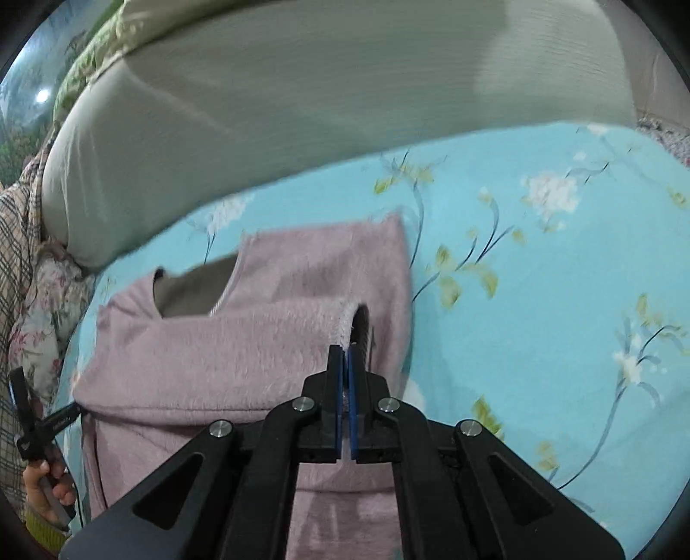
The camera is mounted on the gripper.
**Question:** Estimate the distance between the camera and the pink garment at pixel column 345, row 314.
**Answer:** ~14cm

